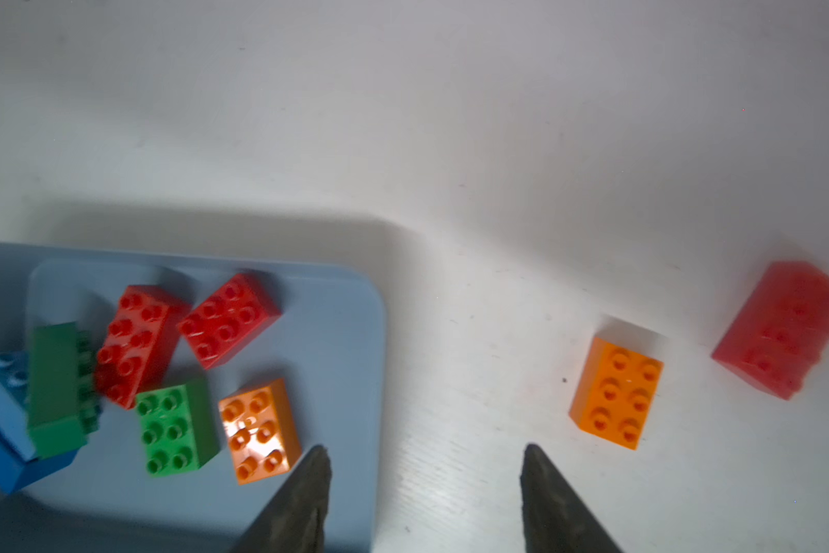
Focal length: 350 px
If the picture were reflected across its vertical centre line, is the red brick at pixel 785,328 then to the right or left of the orange brick at pixel 617,392?
[A] left
[B] right
A
To look directly at the red brick at pixel 785,328, should a person facing the camera head-on turn right or left?
[A] left
[B] right
A
